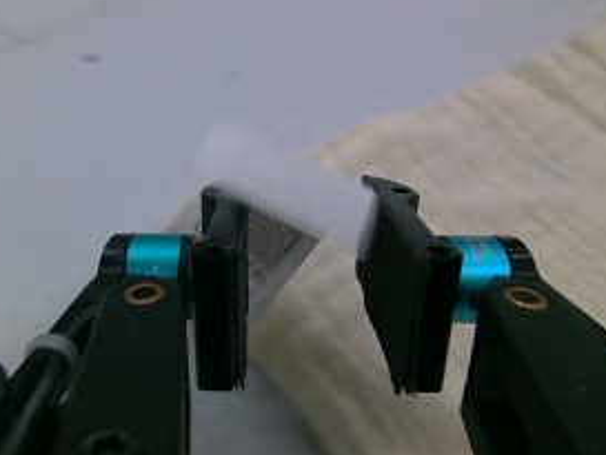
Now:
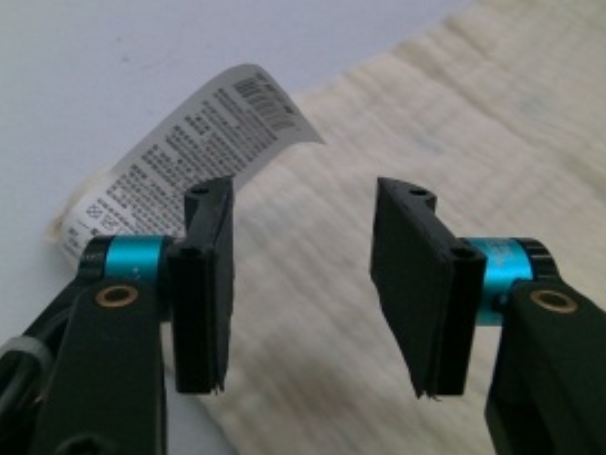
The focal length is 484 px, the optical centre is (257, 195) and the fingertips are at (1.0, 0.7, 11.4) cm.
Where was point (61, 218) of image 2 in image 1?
[171, 229]
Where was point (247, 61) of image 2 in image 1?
[353, 79]
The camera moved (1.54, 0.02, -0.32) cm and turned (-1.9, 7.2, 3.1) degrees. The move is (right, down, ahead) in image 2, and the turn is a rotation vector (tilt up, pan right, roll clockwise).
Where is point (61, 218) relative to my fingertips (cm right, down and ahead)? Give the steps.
Same point in image 1: (171, 229)
Lens distortion: small
With the camera's turn undone = (171, 229) rotated by (1.9, -7.2, -3.1) degrees = (108, 220)
Parallax in x = 108 - 61 = 47 px
Pixels from centre = 108 - 257 = -149 px
Depth = (focal length × move right - pixels from centre × move ahead) / parallax = (484 × 1.54 - (-149) × (-0.32)) / 47 = (745.36 - 47.68) / 47 = 697.68 / 47 = 14.8 cm
Right of the camera = (x - centre x) × depth / focal length = (61 - 257) × 14.8 / 484 = -6.0 cm
Down from the camera = (y - centre y) × depth / focal length = (218 - 195) × 14.8 / 484 = 0.7 cm
Offset = (right, down, depth) - fingertips = (-6.0, 0.7, 14.8) - (1.0, 0.7, 11.4) = (-7.0, 0.0, 3.4) cm
Between the fingers? no
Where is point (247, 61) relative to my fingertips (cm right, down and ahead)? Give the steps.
Same point in image 1: (353, 79)
Lens distortion: small
With the camera's turn undone = (353, 79) rotated by (1.9, -7.2, -3.1) degrees = (285, 61)
Parallax in x = 285 - 247 = 38 px
Pixels from centre = 285 - 257 = 28 px
Depth = (focal length × move right - pixels from centre × move ahead) / parallax = (484 × 1.54 - 28 × (-0.32)) / 38 = (745.36 - (-8.96)) / 38 = 754.32 / 38 = 19.9 cm
Right of the camera = (x - centre x) × depth / focal length = (247 - 257) × 19.9 / 484 = -0.4 cm
Down from the camera = (y - centre y) × depth / focal length = (61 - 195) × 19.9 / 484 = -5.5 cm
Offset = (right, down, depth) - fingertips = (-0.4, -5.5, 19.9) - (1.0, 0.7, 11.4) = (-1.4, -6.2, 8.5) cm
Between the fingers? no
